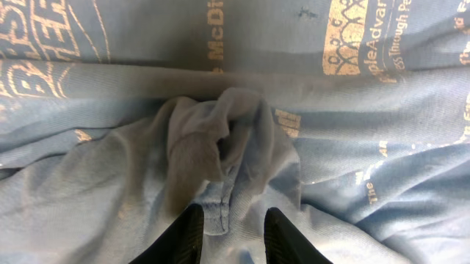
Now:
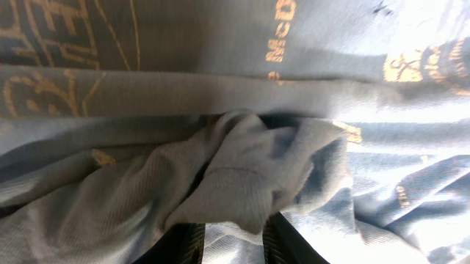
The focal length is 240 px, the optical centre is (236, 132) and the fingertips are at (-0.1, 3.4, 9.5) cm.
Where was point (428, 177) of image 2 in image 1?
[398, 175]
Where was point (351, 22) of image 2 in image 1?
[279, 25]
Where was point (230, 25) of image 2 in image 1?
[173, 31]
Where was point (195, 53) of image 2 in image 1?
[150, 53]
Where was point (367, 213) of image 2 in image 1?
[337, 210]
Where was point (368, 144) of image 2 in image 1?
[305, 129]
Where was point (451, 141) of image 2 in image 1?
[387, 128]
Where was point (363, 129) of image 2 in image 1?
[302, 117]
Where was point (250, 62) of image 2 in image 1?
[196, 60]
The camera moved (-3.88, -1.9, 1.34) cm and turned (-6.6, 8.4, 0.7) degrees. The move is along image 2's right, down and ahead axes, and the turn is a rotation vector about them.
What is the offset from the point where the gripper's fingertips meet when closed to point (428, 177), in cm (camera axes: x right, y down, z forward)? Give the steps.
Match in image 1: (398, 175)
Lens distortion: small
Without the rotation = (398, 175) rotated by (6.6, -8.4, -0.7) degrees = (350, 143)
Disparity in x = 350 - 428 = -78 px
Pixels from centre = 350 - 236 = 114 px
Depth = (focal length · move right - pixels from centre · move ahead) / disparity = (240 · (-3.88) - 114 · 1.34) / (-78) = (-931.2 - 152.76) / (-78) = -1083.96 / (-78) = 13.9 cm
Right of the camera ≈ 11.4 cm
Down from the camera ≈ 2.6 cm
Offset = (right, down, depth) - fingertips = (11.4, 2.6, 13.9) - (-0.1, 3.4, 9.5) = (11.5, -0.8, 4.4) cm
Between the fingers? no
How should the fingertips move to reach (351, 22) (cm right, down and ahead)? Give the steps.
Match in image 1: (279, 25)
Lens distortion: small
Without the rotation = (279, 25) rotated by (6.6, -8.4, -0.7) degrees = (243, -8)
Disparity in x = 243 - 351 = -108 px
Pixels from centre = 243 - 236 = 7 px
Depth = (focal length · move right - pixels from centre · move ahead) / disparity = (240 · (-3.88) - 7 · 1.34) / (-108) = (-931.2 - 9.38) / (-108) = -940.58 / (-108) = 8.7 cm
Right of the camera = (x - centre x) · depth / focal length = (351 - 236) · 8.7 / 240 = 4.2 cm
Down from the camera = (y - centre y) · depth / focal length = (22 - 132) · 8.7 / 240 = -4.0 cm
Offset = (right, down, depth) - fingertips = (4.2, -4.0, 8.7) - (-0.1, 3.4, 9.5) = (4.3, -7.4, -0.8) cm
Between the fingers? no
